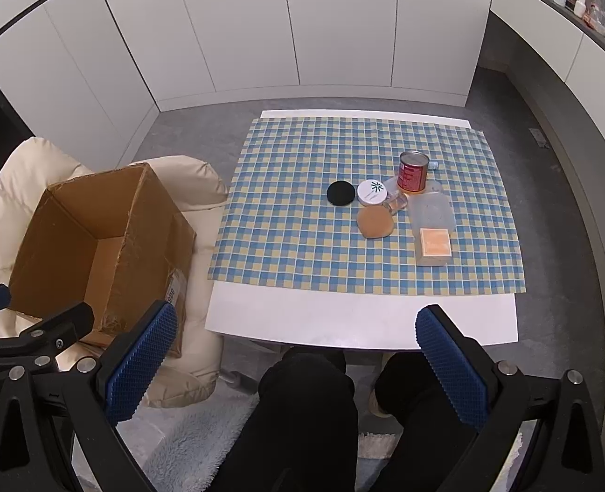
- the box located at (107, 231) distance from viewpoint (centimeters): 57.5
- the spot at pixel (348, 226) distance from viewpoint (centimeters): 51.8
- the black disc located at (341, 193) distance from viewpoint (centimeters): 54.1
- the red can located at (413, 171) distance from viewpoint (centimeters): 47.0
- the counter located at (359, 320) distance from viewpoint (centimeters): 44.4
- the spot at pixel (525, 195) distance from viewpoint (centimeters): 100.9
